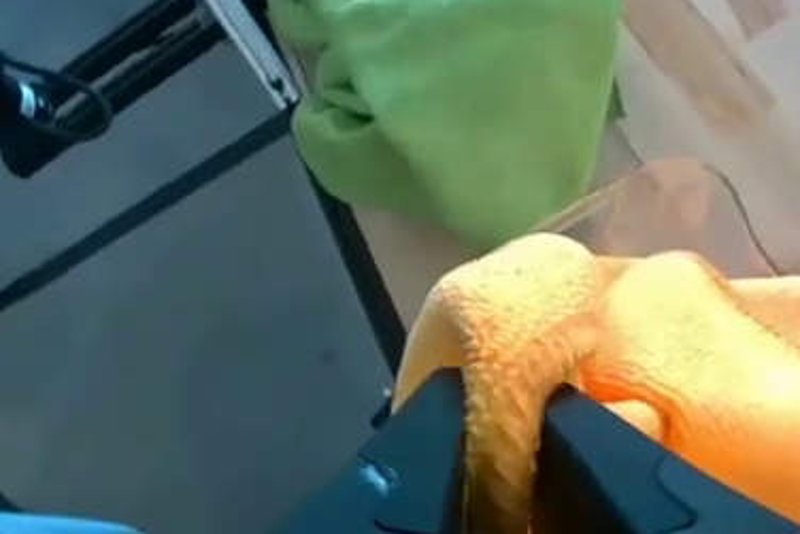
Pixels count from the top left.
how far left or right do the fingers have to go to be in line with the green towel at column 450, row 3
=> Left: 0.6 cm.
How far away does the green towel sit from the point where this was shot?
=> 37.1 cm.
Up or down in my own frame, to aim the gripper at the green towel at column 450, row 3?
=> Up.
